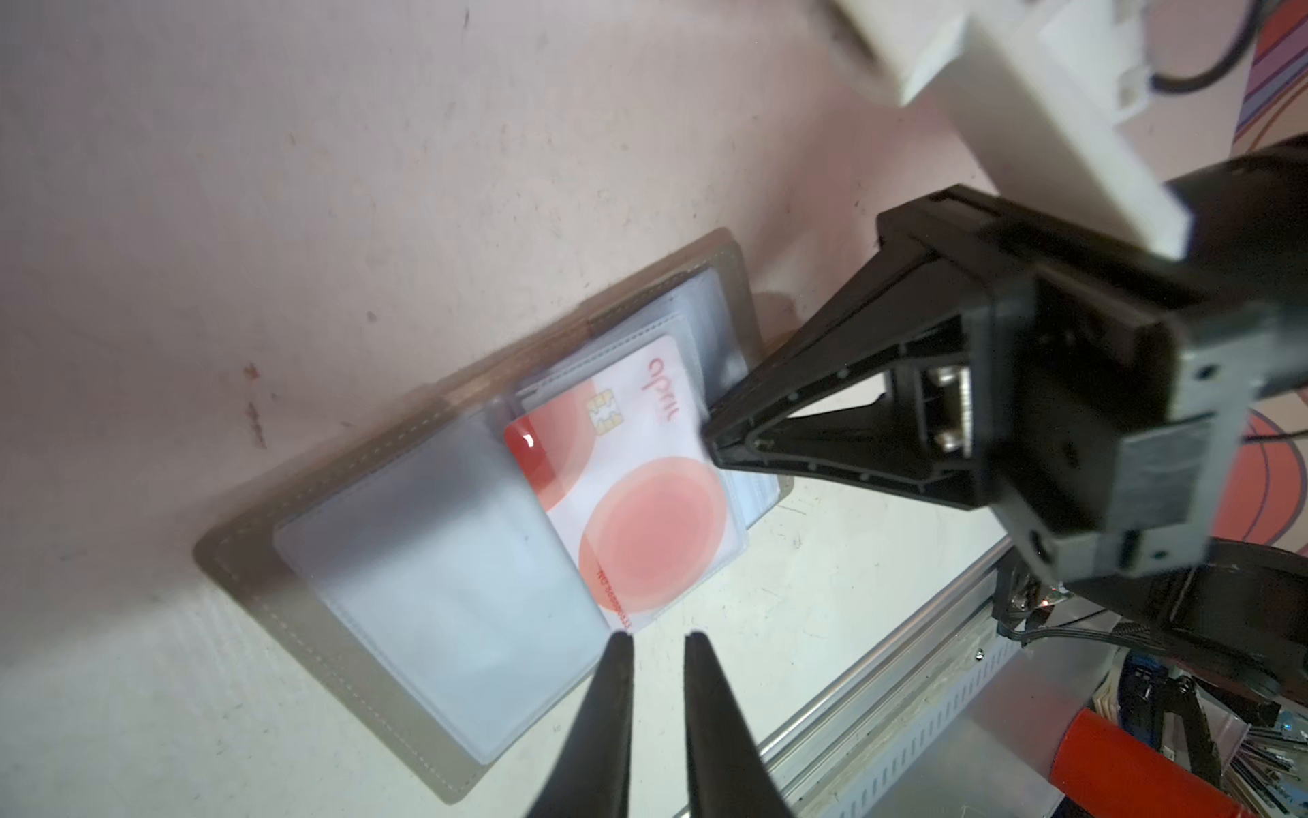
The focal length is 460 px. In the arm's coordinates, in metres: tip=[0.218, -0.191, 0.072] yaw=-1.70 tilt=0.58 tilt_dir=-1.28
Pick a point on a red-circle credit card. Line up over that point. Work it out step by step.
Red-circle credit card: at (637, 496)
Where the gripper would land: (560, 542)
Offset right in the picture ≈ 0.026 m
Offset up in the picture ≈ 0.008 m
Picture right, in the arm's axes = (cos(yaw), sin(yaw)) = (cos(-1.70), sin(-1.70)) = (-0.129, -0.992)
Picture up, in the arm's axes = (-sin(yaw), cos(yaw)) = (0.992, -0.129)
Move = offset right * picture right + offset up * picture up = 0.026 * (-0.129, -0.992) + 0.008 * (0.992, -0.129) = (0.005, -0.027) m
New position = tip + move = (0.218, -0.191) + (0.005, -0.027) = (0.223, -0.218) m
Length of the move = sqrt(0.005^2 + (-0.027)^2) = 0.027 m
Lined up before moving (within 0.02 m)? 0.027 >= 0.02, so no
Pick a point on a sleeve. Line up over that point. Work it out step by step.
Sleeve: at (707, 339)
Where the gripper would land: (560, 542)
Offset right in the picture ≈ 0.052 m
Offset up in the picture ≈ 0.054 m
Picture right, in the arm's axes = (cos(yaw), sin(yaw)) = (cos(-1.70), sin(-1.70)) = (-0.129, -0.992)
Picture up, in the arm's axes = (-sin(yaw), cos(yaw)) = (0.992, -0.129)
Move = offset right * picture right + offset up * picture up = 0.052 * (-0.129, -0.992) + 0.054 * (0.992, -0.129) = (0.047, -0.059) m
New position = tip + move = (0.218, -0.191) + (0.047, -0.059) = (0.265, -0.250) m
Length of the move = sqrt(0.047^2 + (-0.059)^2) = 0.075 m
Lined up before moving (within 0.02 m)? 0.075 >= 0.02, so no
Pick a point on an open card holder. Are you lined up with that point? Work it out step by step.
Open card holder: at (240, 566)
Where the gripper would land: (560, 542)
Offset right in the picture ≈ -0.073 m
Offset up in the picture ≈ 0.013 m, after correcting for the viewing angle (in raw pixels, the point is below the landing spot)
Picture right, in the arm's axes = (cos(yaw), sin(yaw)) = (cos(-1.70), sin(-1.70)) = (-0.129, -0.992)
Picture up, in the arm's axes = (-sin(yaw), cos(yaw)) = (0.992, -0.129)
Move = offset right * picture right + offset up * picture up = -0.073 * (-0.129, -0.992) + 0.013 * (0.992, -0.129) = (0.022, 0.071) m
New position = tip + move = (0.218, -0.191) + (0.022, 0.071) = (0.240, -0.120) m
Length of the move = sqrt(0.022^2 + 0.071^2) = 0.074 m
Lined up (within 0.02 m)? 0.074 >= 0.02, so no
